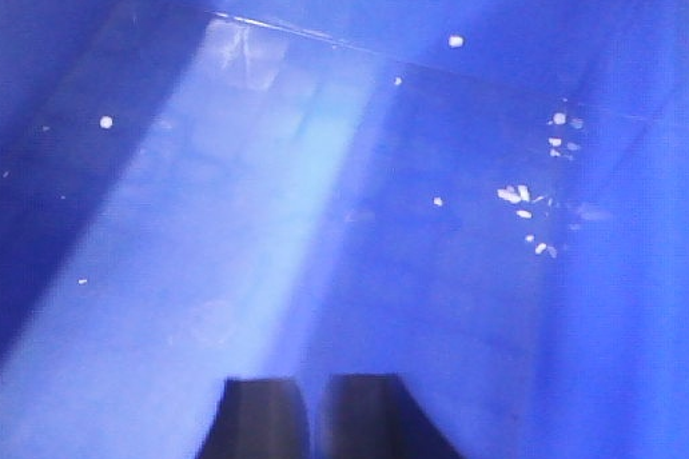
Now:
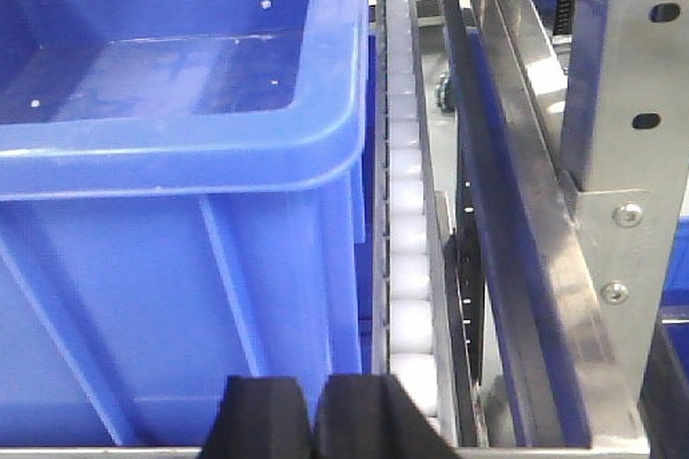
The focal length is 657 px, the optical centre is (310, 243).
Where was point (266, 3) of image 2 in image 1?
[456, 40]
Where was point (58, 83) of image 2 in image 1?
[143, 83]
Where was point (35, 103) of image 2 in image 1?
[107, 121]
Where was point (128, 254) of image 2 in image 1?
out of view
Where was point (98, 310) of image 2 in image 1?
out of view
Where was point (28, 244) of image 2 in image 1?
out of view
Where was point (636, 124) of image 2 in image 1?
out of view
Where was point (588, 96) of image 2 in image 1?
out of view
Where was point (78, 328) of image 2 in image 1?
out of view
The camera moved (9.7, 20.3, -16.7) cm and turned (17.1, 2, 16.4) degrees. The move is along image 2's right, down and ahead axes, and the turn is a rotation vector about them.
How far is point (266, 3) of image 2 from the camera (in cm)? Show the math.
Match in image 1: (456, 40)
Lens distortion: small
Without the rotation = (456, 40) rotated by (-17.1, -2, -16.4) degrees = (393, 213)
Parallax in y = 213 - 3 = 210 px
Pixels from centre = 213 - 243 = -30 px
Depth = (focal length * move down - pixels from centre * move ahead) / parallax = (657 * 20.3 - (-30) * (-16.7)) / 210 = (13337.1 - 501) / 210 = 12836.1 / 210 = 61.1 cm
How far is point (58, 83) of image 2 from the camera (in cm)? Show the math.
Match in image 1: (143, 83)
Lens distortion: small
Without the rotation = (143, 83) rotated by (-17.1, -2, -16.4) degrees = (111, 335)
Parallax in y = 335 - 83 = 252 px
Pixels from centre = 335 - 243 = 92 px
Depth = (focal length * move down - pixels from centre * move ahead) / parallax = (657 * 20.3 - 92 * (-16.7)) / 252 = (13337.1 - (-1536.4)) / 252 = 14873.5 / 252 = 59.0 cm
